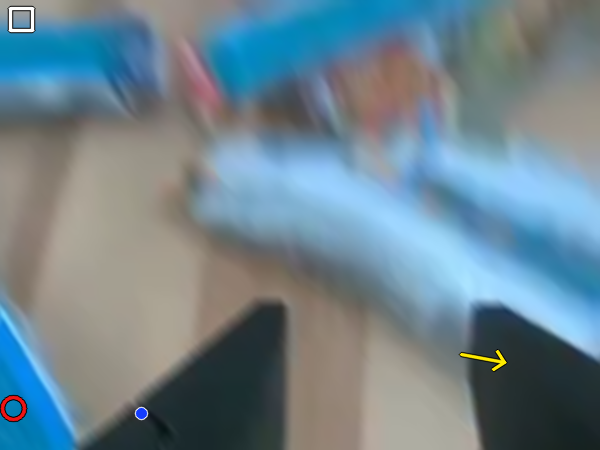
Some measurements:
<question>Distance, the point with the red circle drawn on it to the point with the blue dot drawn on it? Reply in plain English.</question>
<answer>Going straight from the point with the red circle drawn on it to the point with the blue dot drawn on it covers 125 mm.</answer>
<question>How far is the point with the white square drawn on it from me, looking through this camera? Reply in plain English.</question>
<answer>Along the camera's viewing axis, the point with the white square drawn on it is 276 mm out.</answer>
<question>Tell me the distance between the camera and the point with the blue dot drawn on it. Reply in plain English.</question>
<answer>The scene depth at the point with the blue dot drawn on it is 74 mm.</answer>
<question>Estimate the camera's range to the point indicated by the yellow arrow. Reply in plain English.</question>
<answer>The distance between the lens and the point indicated by the yellow arrow is 90 mm.</answer>
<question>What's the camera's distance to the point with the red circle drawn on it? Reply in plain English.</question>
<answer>The point with the red circle drawn on it has a depth from the camera of 187 mm.</answer>
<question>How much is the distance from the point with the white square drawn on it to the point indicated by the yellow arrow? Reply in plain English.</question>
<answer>distance from the point with the white square drawn on it to the point indicated by the yellow arrow is roughly 235 mm</answer>
